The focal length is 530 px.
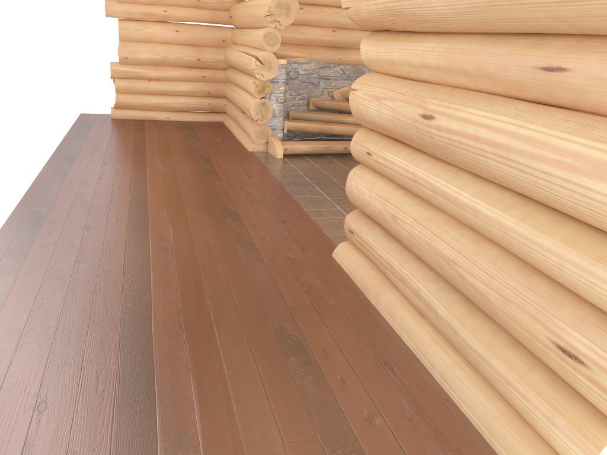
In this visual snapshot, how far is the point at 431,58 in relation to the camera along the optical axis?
3385 millimetres

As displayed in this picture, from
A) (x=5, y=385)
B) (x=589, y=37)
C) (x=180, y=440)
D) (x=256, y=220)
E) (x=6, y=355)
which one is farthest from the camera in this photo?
(x=256, y=220)

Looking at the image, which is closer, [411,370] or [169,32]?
[411,370]

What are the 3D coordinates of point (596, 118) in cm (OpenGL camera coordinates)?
(124, 46, -222)

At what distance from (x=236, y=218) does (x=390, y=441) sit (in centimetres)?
342

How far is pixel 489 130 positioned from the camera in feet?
8.74

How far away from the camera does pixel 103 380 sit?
9.55 feet

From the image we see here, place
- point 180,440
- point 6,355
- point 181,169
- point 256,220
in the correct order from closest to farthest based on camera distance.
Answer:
point 180,440 → point 6,355 → point 256,220 → point 181,169

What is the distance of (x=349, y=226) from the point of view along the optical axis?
4.62 metres

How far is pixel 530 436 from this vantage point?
2508 mm

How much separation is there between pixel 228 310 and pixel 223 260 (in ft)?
2.85

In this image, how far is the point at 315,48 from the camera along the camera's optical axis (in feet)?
32.3

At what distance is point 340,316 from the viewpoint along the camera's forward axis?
3774 millimetres

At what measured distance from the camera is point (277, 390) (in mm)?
2930

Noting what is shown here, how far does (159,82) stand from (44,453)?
31.8ft

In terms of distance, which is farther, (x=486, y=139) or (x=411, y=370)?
(x=411, y=370)

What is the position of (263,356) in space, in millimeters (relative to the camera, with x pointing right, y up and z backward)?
(-246, -793, -3235)

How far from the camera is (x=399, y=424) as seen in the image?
2739 millimetres

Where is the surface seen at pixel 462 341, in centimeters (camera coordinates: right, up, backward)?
(90, -65, -298)

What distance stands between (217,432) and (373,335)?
1350 millimetres

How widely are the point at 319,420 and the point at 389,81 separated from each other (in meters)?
2.47

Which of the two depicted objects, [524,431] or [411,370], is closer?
[524,431]

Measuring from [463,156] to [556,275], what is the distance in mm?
894
